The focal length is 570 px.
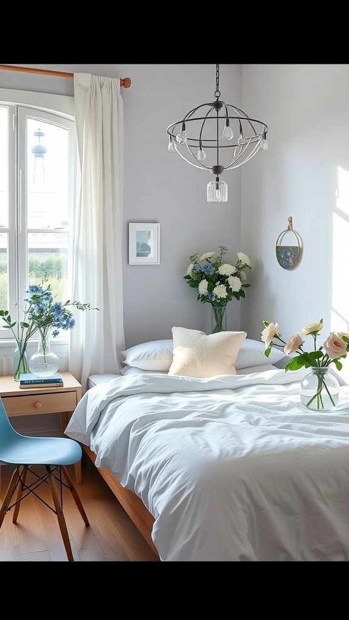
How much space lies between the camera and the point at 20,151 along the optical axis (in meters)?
3.68

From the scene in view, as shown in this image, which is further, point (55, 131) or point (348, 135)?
point (55, 131)

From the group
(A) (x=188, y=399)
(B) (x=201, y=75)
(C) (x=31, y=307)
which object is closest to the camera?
(A) (x=188, y=399)

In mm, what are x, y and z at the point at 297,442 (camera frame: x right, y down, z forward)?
(443, 478, 2049)

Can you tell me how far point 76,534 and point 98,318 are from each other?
1.44 meters

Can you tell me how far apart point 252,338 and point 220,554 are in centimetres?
272

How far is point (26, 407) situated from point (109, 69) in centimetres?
230

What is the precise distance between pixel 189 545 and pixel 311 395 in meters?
1.06

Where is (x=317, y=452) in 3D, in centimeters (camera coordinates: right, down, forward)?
(50, 50, 198)

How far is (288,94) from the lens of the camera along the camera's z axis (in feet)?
12.1

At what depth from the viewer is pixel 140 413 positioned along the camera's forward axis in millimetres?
2477

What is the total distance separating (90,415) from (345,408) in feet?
4.16

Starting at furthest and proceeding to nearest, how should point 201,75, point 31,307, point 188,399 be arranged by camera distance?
point 201,75
point 31,307
point 188,399

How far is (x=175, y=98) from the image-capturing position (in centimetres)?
403

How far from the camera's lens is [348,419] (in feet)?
7.80

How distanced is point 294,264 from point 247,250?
695 mm

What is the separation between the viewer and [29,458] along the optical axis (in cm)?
249

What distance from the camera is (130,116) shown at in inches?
154

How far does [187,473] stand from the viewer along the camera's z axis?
6.07ft

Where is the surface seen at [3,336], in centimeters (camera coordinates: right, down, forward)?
(-111, 17, 370)

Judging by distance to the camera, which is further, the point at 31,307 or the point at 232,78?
the point at 232,78

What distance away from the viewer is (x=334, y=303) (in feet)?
10.8

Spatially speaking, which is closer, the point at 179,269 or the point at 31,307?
the point at 31,307
